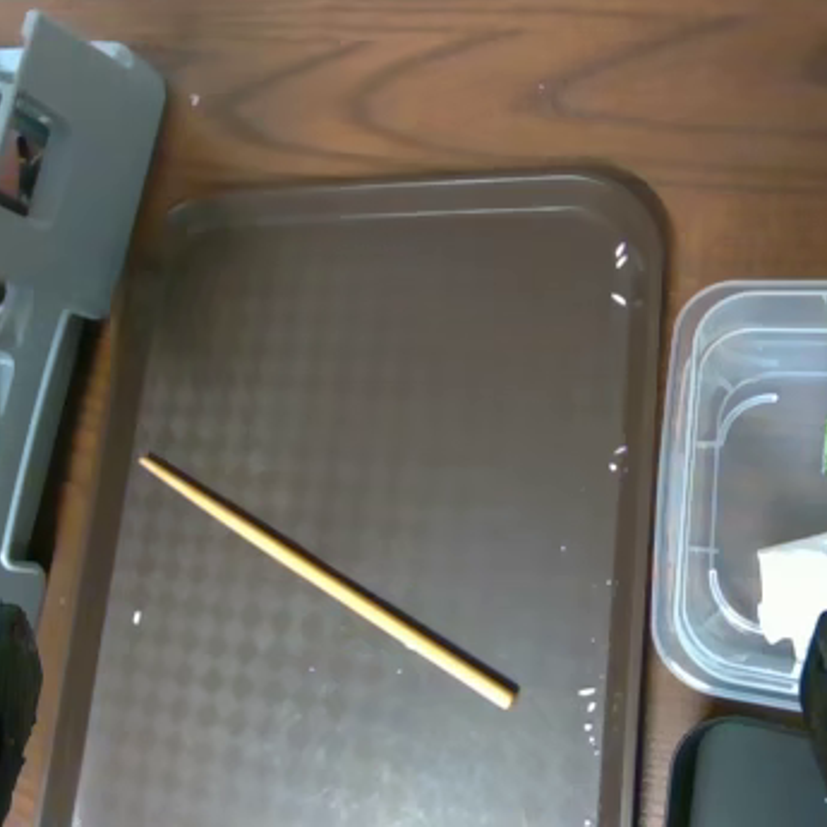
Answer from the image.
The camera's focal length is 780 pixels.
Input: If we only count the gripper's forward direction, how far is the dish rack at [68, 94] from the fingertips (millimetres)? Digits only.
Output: 379
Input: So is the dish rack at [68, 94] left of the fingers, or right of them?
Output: left
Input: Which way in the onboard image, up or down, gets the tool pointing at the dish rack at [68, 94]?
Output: up
